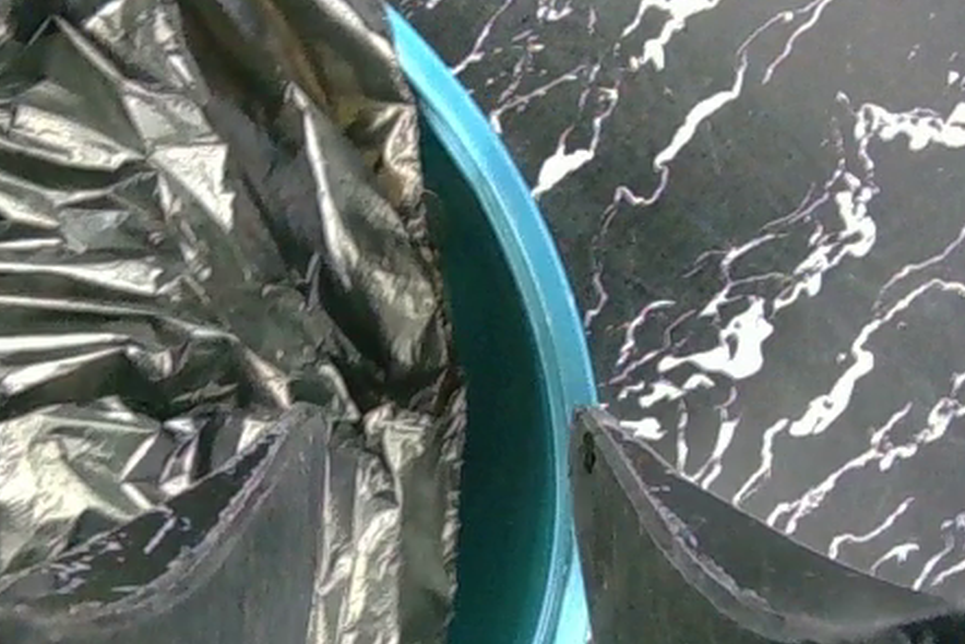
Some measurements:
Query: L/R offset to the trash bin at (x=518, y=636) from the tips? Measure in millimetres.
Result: Right 13 mm.
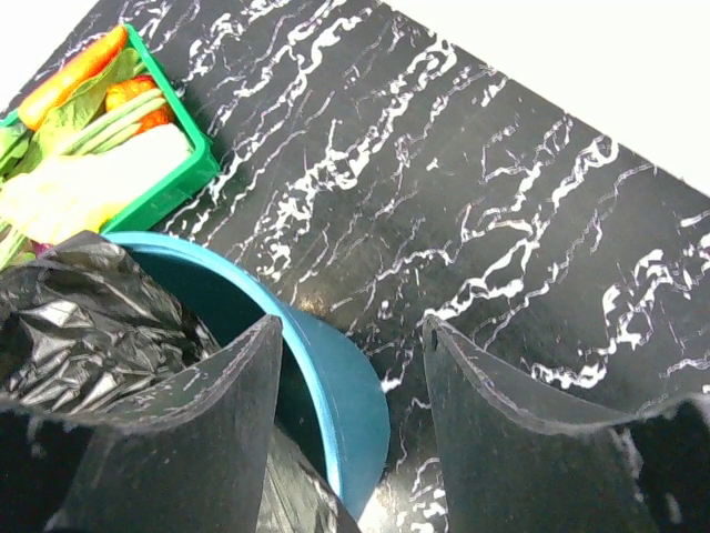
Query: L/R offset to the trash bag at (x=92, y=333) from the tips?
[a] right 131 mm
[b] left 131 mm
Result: [b] left 131 mm
